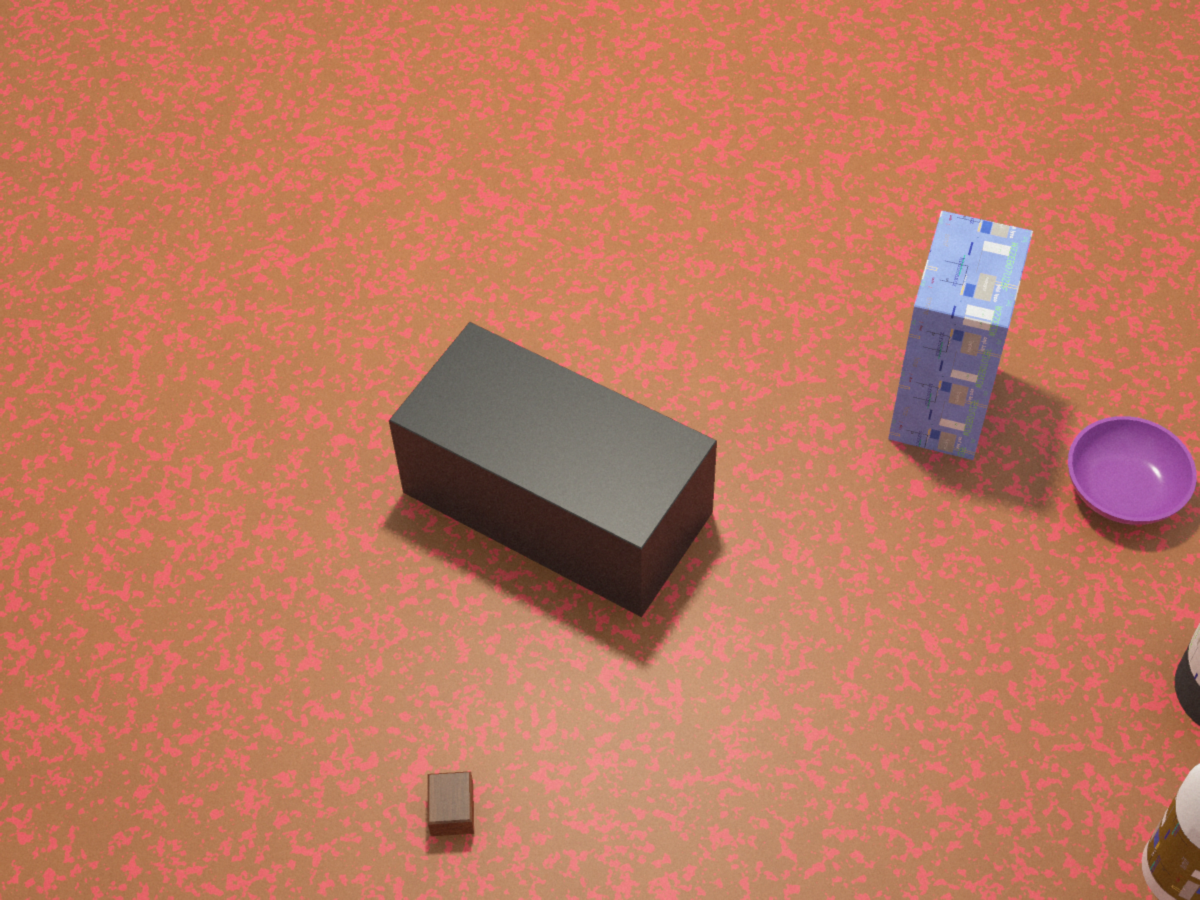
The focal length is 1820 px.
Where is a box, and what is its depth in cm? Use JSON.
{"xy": [958, 333], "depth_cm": 126.5}
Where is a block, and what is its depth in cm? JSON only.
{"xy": [450, 803], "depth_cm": 120.5}
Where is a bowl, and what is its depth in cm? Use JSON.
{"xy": [1131, 470], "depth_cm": 136.5}
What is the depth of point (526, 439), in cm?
128.0
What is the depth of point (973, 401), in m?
1.320
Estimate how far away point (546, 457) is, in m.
1.271
